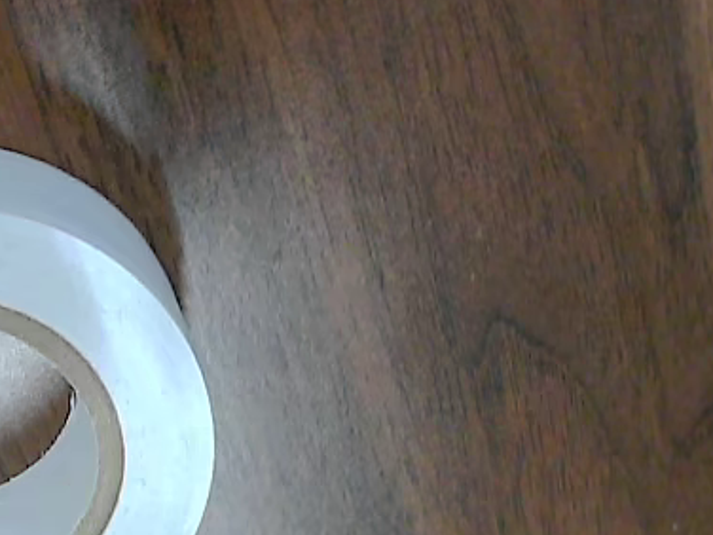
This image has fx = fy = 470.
closer: the spot at column 40, row 416 or the spot at column 543, row 133: spot at column 40, row 416
the spot at column 634, row 93 depth estimate (metres): 0.184
larger camera distance the spot at column 154, row 331 or the spot at column 319, row 312: spot at column 319, row 312
depth reading for the spot at column 488, row 203 (metres): 0.171
estimated depth of the spot at column 590, row 249 (metres): 0.187
the spot at column 590, row 249 to the spot at column 319, row 312 straight line (metres): 0.101
the spot at column 154, row 331 distance from the spot at column 40, row 416 (metres): 0.063
